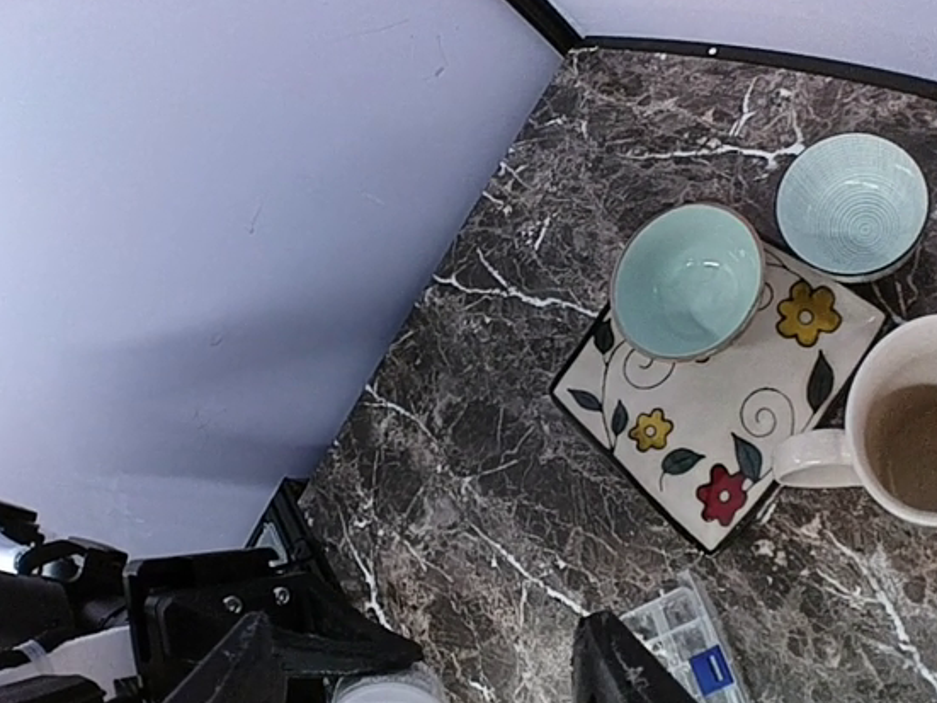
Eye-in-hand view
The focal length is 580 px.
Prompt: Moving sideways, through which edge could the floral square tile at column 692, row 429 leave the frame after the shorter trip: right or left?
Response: Right.

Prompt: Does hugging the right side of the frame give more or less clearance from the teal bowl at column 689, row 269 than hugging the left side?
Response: Less.

